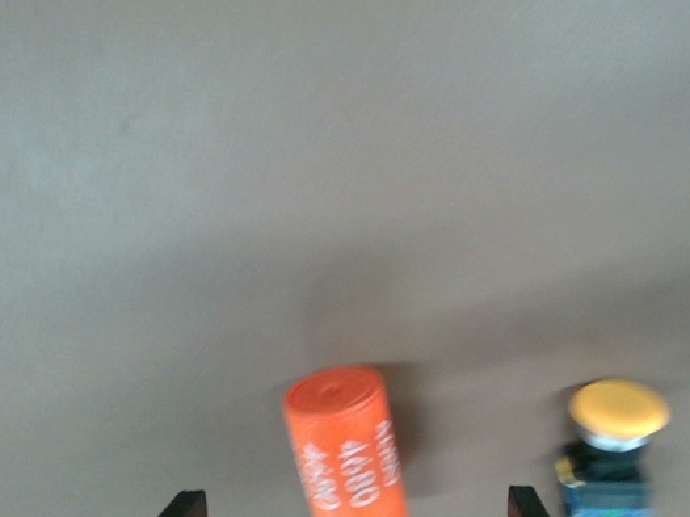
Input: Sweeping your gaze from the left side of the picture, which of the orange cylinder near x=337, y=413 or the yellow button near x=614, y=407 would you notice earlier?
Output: the orange cylinder
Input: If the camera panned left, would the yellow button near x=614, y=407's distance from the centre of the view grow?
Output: yes
